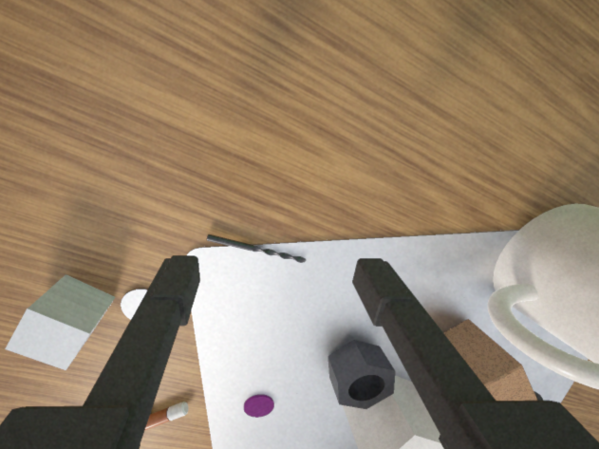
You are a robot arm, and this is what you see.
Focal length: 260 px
> if the hand moves 3 cm straight ahead, does it still fall short of the box @ (491, 363)
Reply YES or NO.
NO.
> if the hand moves 3 cm straight ahead, does it still fall short of the spot at (589, 259)
Reply YES or NO.
NO.
> if the hand moves 9 cm straight ahead, does it still fall short of the drill bit @ (252, 248)
Reply YES or NO.
NO.
> if the hand moves 4 cm straight ahead, does it still fall short of the coin @ (258, 405)
Reply YES or NO.
NO.
> if the hand moves 3 cm straight ahead, does it still fall short of the nut @ (357, 365)
Reply YES or NO.
NO.
